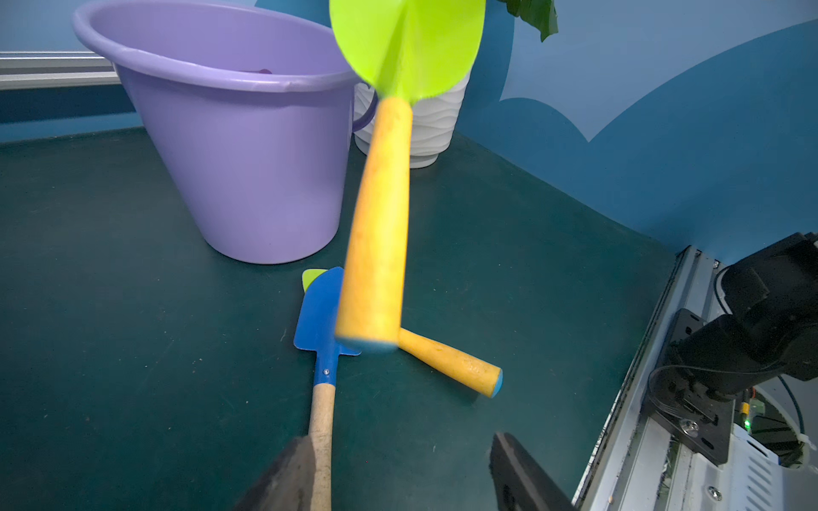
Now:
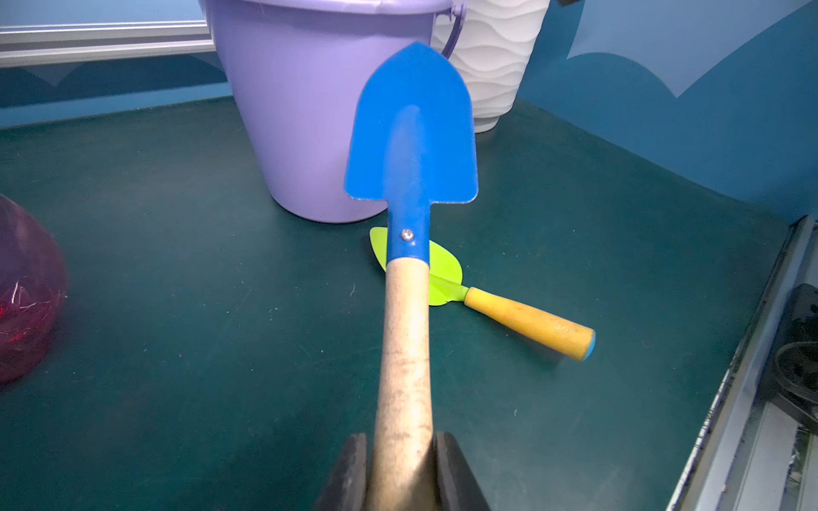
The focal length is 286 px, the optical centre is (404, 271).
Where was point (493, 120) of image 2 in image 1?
[433, 157]
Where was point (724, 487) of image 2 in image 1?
[610, 498]
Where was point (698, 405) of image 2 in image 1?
[593, 426]
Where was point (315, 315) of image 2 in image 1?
[241, 365]
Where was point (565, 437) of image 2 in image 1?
[477, 468]
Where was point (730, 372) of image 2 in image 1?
[622, 392]
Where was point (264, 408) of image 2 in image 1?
[181, 469]
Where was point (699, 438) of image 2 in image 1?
[592, 457]
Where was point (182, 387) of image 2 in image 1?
[89, 454]
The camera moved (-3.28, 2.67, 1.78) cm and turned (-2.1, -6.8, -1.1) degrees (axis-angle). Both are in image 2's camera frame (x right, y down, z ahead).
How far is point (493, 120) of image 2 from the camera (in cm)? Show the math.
Match in image 1: (433, 157)
Lens distortion: small, but non-square pixels can throw off triangulation
Estimated depth ≈ 47.5 cm
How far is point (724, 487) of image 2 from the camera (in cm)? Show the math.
Match in image 1: (610, 498)
Lens distortion: small, but non-square pixels can throw off triangulation
Estimated depth ≈ 19.1 cm
